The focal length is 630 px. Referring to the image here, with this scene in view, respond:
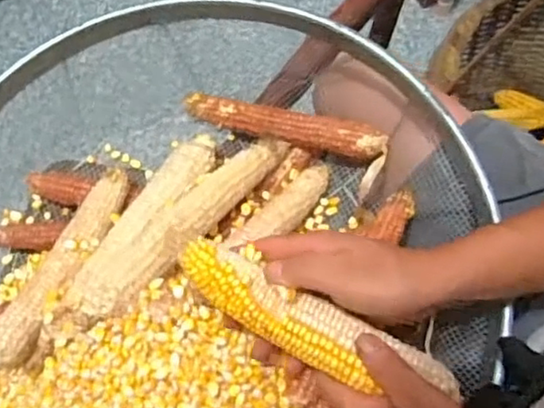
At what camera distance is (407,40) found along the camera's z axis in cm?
115.7

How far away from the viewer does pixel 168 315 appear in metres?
0.51

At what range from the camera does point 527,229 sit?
43.5cm

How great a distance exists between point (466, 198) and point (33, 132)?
81.4 cm

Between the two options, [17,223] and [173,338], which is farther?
[17,223]

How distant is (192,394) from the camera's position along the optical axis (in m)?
0.49

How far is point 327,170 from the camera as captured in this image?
2.020 feet

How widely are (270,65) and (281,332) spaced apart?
776 millimetres

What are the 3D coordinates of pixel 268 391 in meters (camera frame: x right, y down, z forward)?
(-0.004, 0.152, 0.506)

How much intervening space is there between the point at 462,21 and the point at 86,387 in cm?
63.1

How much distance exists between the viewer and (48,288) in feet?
1.76

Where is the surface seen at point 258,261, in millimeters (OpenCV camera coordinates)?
(-11, 43, 468)

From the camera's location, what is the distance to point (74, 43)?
59.6cm

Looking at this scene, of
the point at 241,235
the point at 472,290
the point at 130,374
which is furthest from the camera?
the point at 241,235

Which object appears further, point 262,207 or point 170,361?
point 262,207

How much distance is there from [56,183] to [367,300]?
337 mm

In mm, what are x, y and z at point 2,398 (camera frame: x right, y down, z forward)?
(-239, 173, 543)

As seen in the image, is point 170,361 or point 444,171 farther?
point 444,171

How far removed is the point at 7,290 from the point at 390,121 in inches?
15.87

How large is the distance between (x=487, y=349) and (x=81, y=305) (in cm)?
32.7

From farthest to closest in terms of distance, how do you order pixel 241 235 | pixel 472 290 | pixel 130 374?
pixel 241 235, pixel 130 374, pixel 472 290

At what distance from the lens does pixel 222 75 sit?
1.14m

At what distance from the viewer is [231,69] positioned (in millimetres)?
1142
